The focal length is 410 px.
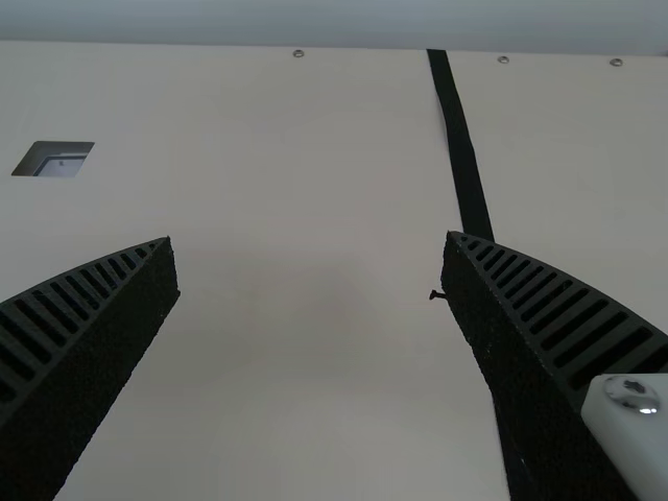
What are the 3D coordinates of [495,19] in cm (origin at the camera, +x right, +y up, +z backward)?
(21.0, 30.2, -53.1)

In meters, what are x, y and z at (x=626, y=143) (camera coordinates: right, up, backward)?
(0.301, 0.110, -0.418)

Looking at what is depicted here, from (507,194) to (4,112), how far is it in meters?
0.531

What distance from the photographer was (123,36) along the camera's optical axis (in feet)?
1.849

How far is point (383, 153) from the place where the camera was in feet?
1.321

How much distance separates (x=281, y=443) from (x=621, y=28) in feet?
2.090

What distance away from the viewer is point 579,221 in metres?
0.353

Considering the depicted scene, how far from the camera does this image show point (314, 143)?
1.350 feet

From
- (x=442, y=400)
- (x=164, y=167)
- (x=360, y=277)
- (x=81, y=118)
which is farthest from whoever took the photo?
(x=81, y=118)

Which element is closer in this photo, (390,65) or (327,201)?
(327,201)

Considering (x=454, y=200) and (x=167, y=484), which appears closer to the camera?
(x=167, y=484)

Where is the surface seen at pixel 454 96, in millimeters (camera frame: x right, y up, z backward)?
(135, 174, -462)

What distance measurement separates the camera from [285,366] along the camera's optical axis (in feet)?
0.897

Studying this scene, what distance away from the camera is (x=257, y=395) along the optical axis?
0.859 feet

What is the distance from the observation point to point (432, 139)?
416 millimetres

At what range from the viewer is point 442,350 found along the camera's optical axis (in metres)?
0.282

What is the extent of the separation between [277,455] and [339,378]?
0.196 ft

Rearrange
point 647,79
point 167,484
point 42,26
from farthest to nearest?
point 42,26 > point 647,79 > point 167,484

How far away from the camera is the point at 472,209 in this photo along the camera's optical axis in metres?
0.359

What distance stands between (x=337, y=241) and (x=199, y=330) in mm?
126

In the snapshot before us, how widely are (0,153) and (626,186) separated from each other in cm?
60.6

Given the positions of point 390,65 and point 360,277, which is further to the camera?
point 390,65

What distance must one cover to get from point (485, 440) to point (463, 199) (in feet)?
0.660
